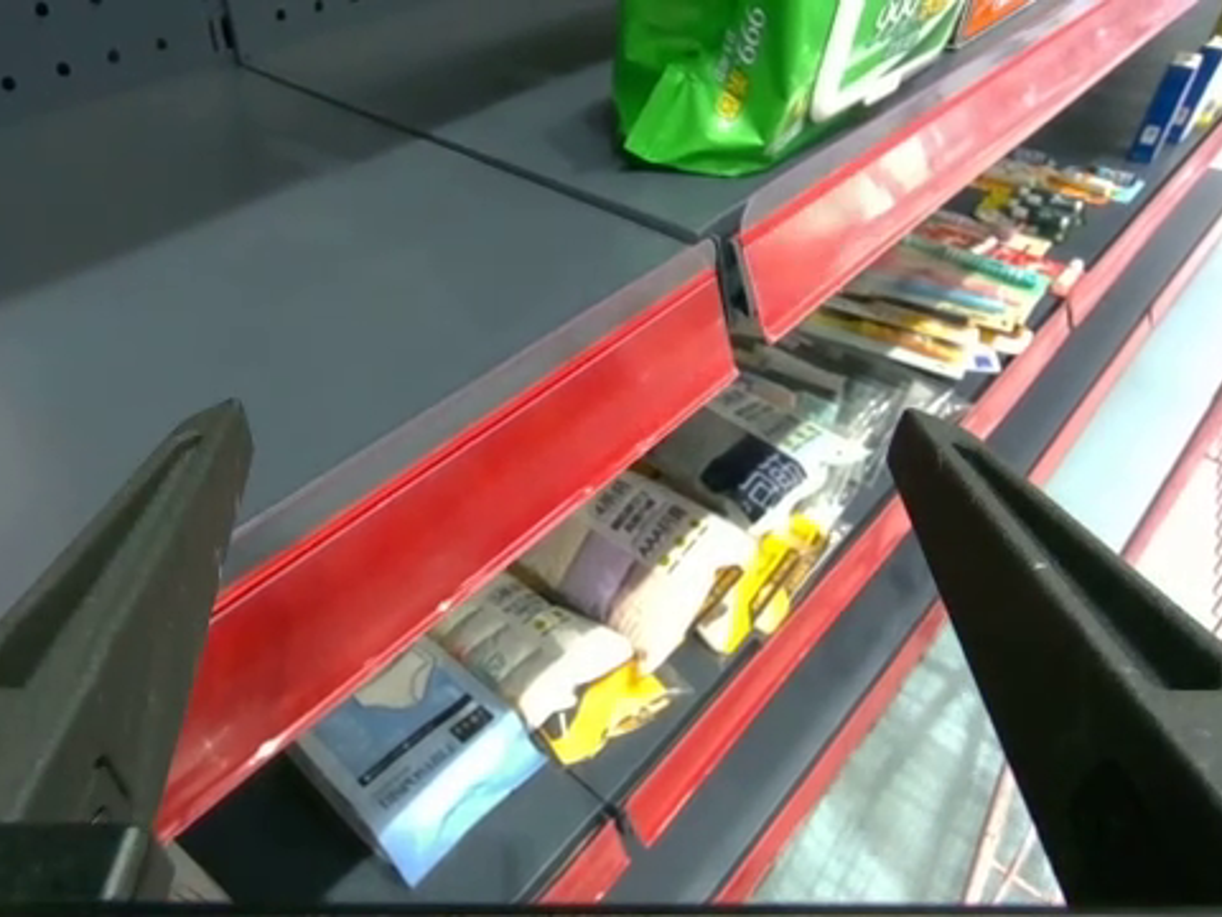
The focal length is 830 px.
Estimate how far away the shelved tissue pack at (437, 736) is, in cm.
54.6
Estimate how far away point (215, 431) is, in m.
0.117
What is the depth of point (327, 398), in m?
0.225
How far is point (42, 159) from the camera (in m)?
0.357
